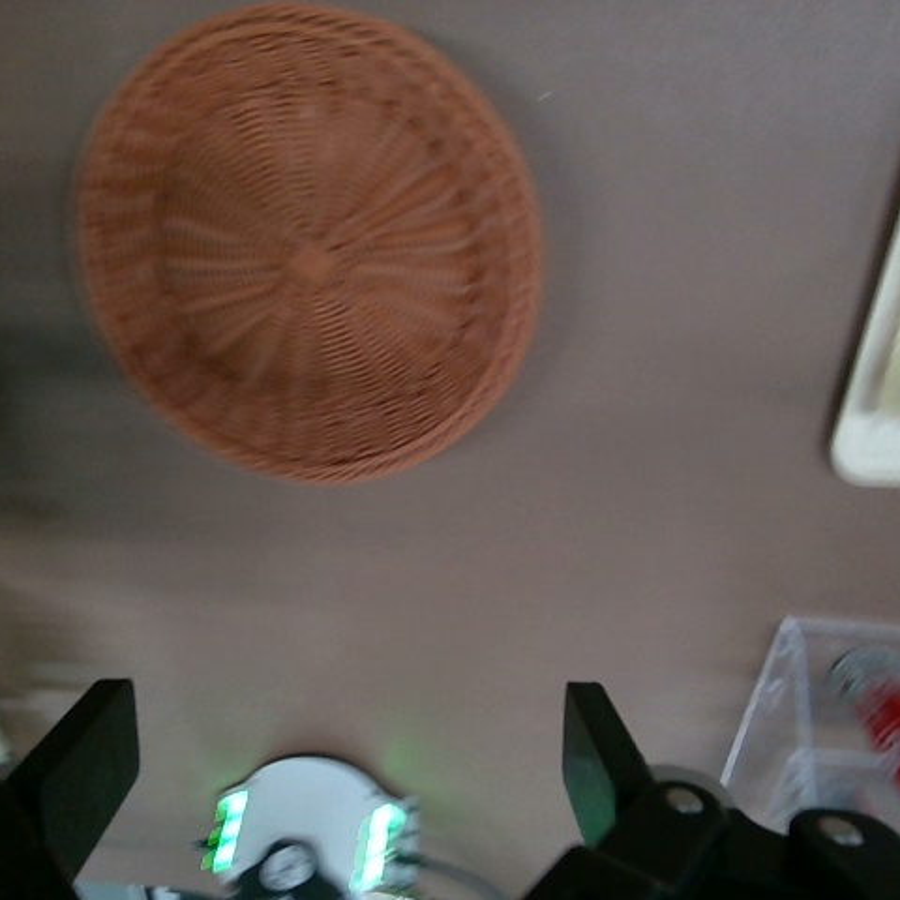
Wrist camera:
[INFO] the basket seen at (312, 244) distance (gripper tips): 38.1 centimetres
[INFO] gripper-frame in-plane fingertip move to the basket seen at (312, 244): 5.1 centimetres to the left; 14.0 centimetres up
